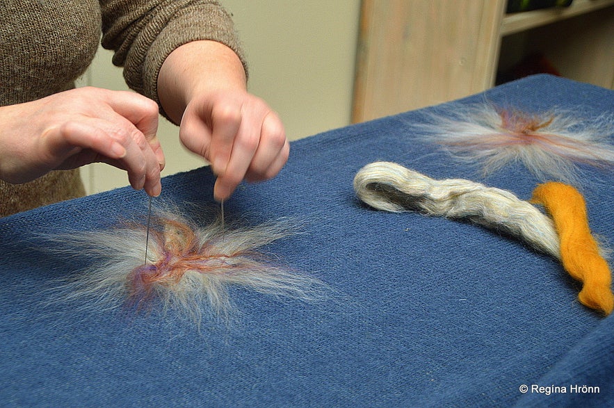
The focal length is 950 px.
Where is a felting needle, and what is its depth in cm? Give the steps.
Position in the image: (148, 229)
Edges: (144, 264), (150, 195)
Size in pixels = sqrt((150 - 144)**2 + (264 - 195)**2) = 69 px
Actual size ~ 5.1 cm
Distance = focal length * actual size / size in pixels = 950 * 5.1 / 69 = 70.2 cm
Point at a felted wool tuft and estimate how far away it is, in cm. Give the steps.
Position in the image: (182, 265)
Edges: (63, 252), (328, 288)
Size in pixels = sqrt((328 - 63)**2 + (288 - 252)**2) = 267 px
Actual size ~ 19.1 cm
Distance = focal length * actual size / size in pixels = 950 * 19.1 / 267 = 68.0 cm
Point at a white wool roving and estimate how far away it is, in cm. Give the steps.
Position in the image: (455, 203)
Edges: (357, 175), (555, 231)
Size in pixels = sqrt((555 - 357)**2 + (231 - 175)**2) = 206 px
Actual size ~ 16.3 cm
Distance = focal length * actual size / size in pixels = 950 * 16.3 / 206 = 75.2 cm
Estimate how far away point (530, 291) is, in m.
0.66
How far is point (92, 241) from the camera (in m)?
0.70
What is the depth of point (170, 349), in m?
0.60
